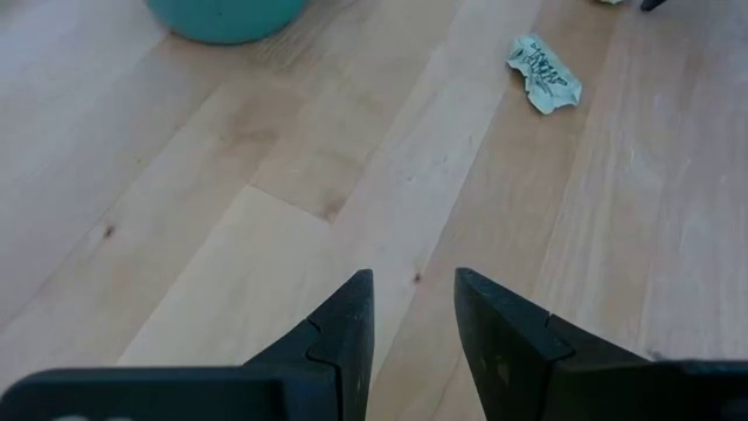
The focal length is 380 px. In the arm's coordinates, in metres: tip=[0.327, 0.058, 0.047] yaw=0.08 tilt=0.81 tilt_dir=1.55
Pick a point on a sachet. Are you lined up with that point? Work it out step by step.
Sachet: at (544, 74)
Spot straight below the gripper: (389, 316)
Gap right in the image: about 0.091 m
Gap up in the image: about 0.135 m
Image right, in the arm's axes = (cos(yaw), sin(yaw)) = (cos(0.08), sin(0.08)) = (0.997, 0.080)
Image up, in the arm's axes = (-sin(yaw), cos(yaw)) = (-0.080, 0.997)
Move = gap right * image right + gap up * image up = 0.091 * (0.997, 0.080) + 0.135 * (-0.080, 0.997) = (0.080, 0.142) m
Target = tip + move = (0.327, 0.058) + (0.080, 0.142) = (0.407, 0.200) m
Distance to move = sqrt(0.080^2 + 0.142^2) = 0.163 m
Lined up (within 0.02 m)? 0.163 >= 0.02, so no
